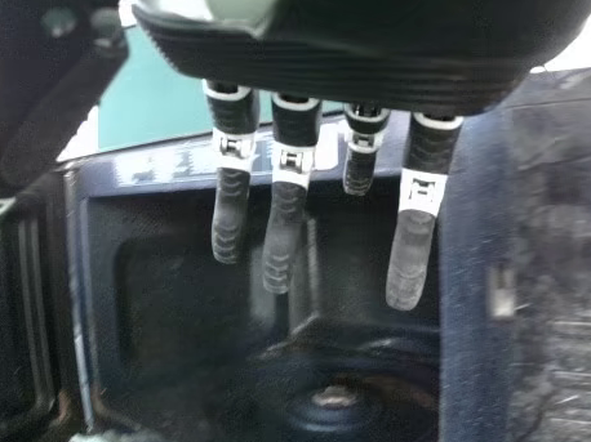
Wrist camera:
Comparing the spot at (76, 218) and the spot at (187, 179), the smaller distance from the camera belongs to the spot at (187, 179).
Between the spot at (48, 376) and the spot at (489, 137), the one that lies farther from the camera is the spot at (48, 376).
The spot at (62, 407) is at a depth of 37.0 centimeters.
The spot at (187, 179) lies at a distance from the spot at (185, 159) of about 1.4 centimeters.
